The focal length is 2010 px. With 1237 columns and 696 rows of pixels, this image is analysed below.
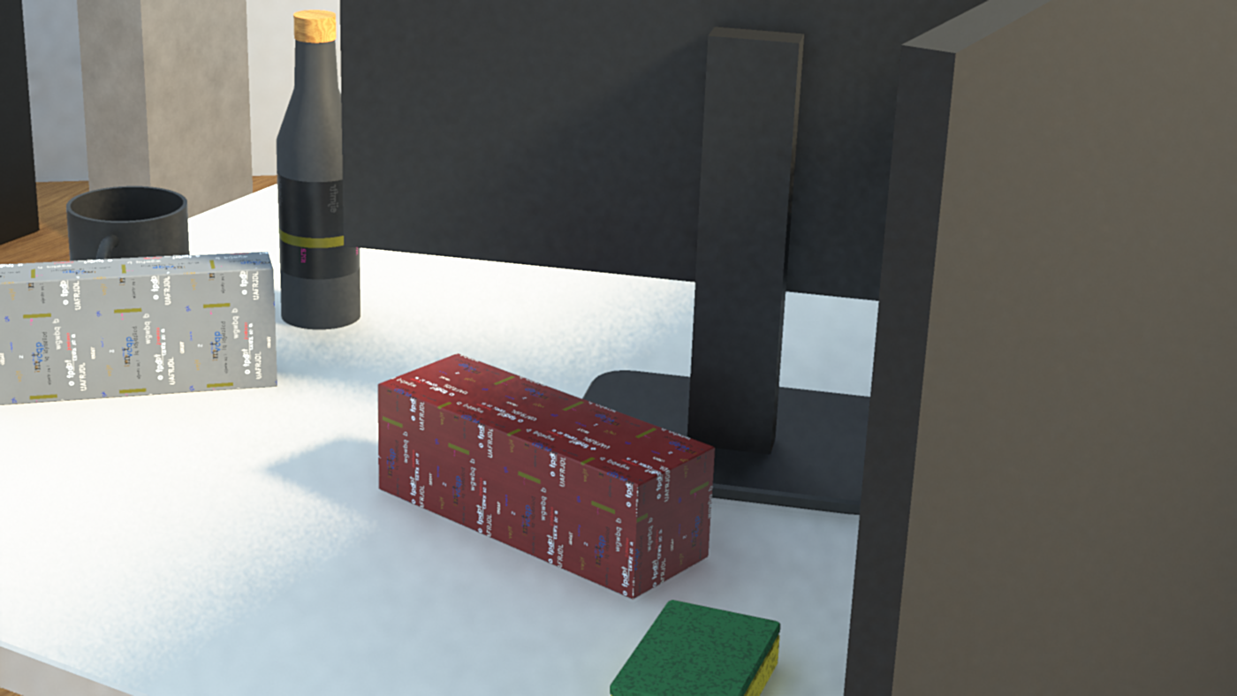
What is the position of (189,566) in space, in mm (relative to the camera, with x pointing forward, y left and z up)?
(1151, 246, -125)

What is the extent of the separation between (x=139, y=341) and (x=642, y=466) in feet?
1.358

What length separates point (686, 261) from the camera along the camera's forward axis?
1.288 meters

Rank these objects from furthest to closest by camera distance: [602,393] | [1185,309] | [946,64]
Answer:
1. [602,393]
2. [1185,309]
3. [946,64]

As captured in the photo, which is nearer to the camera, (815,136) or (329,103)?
(815,136)

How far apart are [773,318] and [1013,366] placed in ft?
1.393

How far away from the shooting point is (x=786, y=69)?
3.946 ft

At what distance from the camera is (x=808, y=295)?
5.257 ft

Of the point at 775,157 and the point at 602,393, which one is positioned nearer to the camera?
the point at 775,157

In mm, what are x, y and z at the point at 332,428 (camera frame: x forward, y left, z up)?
(1334, 190, -54)

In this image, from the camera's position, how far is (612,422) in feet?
3.880

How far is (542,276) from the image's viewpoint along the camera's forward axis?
1.620m

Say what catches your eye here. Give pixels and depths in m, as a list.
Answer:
- box [546,472]: 1.150 m

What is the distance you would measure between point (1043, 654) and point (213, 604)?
0.449 m

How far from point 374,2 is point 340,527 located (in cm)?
33.2

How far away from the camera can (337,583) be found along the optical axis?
1139mm

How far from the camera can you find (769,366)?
50.18 inches

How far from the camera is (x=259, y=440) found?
1313mm
